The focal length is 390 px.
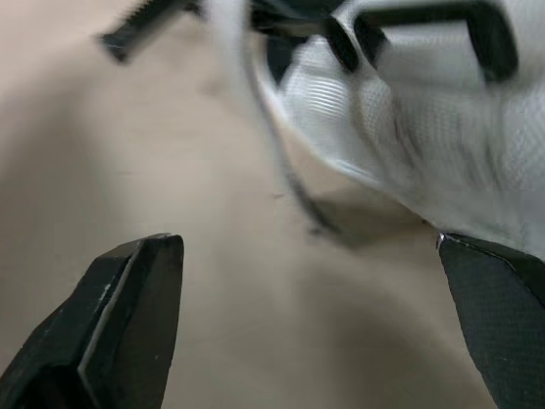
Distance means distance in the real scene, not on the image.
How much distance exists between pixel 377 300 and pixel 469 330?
23 millimetres

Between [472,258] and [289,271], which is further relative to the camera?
[289,271]

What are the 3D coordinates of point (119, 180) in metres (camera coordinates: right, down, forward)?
(-0.069, -0.011, 0.173)

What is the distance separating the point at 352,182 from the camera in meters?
0.126

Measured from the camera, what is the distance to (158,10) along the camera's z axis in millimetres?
175

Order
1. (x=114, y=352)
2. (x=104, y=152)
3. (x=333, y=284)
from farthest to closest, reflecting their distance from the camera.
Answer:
(x=104, y=152), (x=333, y=284), (x=114, y=352)

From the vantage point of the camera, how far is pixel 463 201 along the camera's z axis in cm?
9.7

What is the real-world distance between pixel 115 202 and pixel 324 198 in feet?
0.308

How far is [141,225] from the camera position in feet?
0.489

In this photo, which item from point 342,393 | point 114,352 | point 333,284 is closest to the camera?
point 114,352

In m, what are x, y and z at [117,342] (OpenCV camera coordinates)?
(-0.024, 0.022, 0.059)

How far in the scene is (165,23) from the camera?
0.585 feet

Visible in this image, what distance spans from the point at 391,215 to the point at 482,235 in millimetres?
27

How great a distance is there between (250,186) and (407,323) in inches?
2.76

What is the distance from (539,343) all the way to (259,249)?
0.076m

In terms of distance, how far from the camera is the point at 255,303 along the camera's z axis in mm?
109

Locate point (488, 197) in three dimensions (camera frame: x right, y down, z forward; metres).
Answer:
(0.052, -0.002, 0.091)

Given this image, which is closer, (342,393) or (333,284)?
(342,393)

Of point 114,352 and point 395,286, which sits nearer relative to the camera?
point 114,352

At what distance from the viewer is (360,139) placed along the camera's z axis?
0.115 meters

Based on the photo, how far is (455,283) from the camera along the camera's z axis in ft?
0.298

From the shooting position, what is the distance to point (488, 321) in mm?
78
